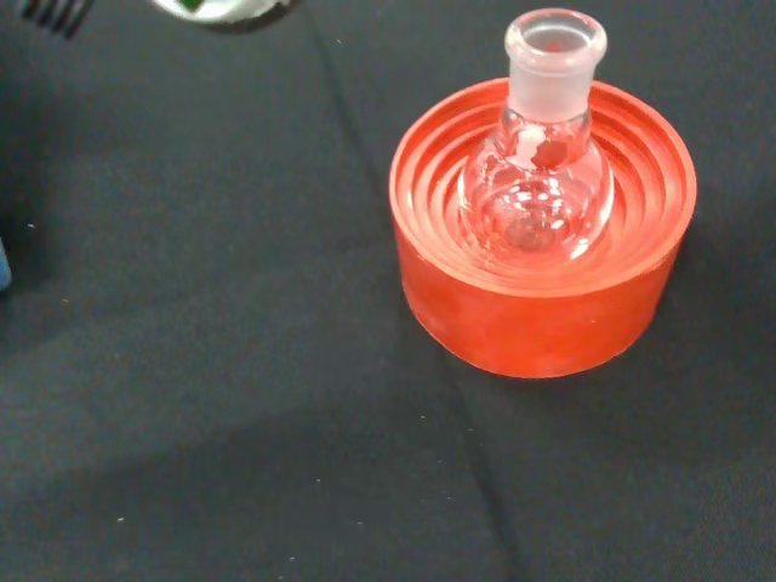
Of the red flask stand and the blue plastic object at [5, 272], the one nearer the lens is the red flask stand.
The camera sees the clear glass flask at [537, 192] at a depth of nine inches.
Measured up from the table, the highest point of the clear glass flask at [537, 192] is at four inches.
